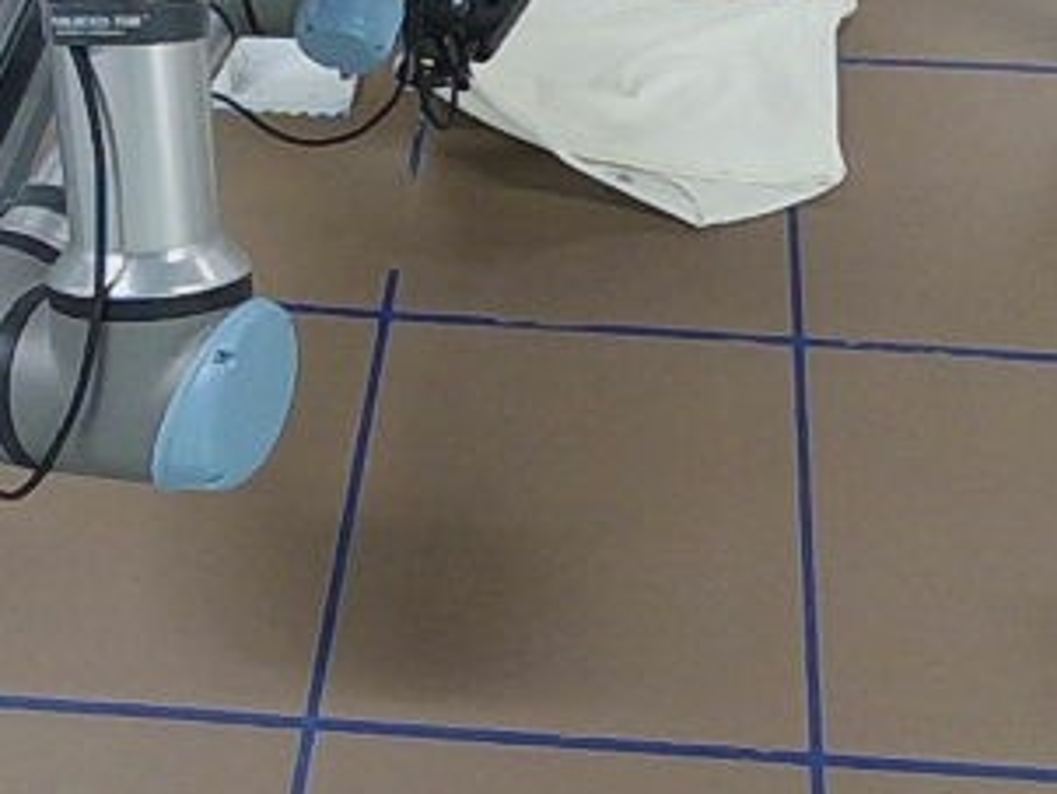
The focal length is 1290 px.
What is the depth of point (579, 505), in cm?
113.2
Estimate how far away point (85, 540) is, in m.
1.116
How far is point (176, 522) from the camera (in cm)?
112.2
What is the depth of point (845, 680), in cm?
104.3
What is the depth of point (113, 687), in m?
1.039
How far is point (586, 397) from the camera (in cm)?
119.8
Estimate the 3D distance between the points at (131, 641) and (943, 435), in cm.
73.1
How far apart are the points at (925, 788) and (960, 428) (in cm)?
33.9
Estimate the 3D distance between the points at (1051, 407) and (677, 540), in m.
0.380
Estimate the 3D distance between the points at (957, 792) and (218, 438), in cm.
63.3
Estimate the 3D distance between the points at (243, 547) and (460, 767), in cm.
27.1
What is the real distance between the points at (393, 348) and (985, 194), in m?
0.636
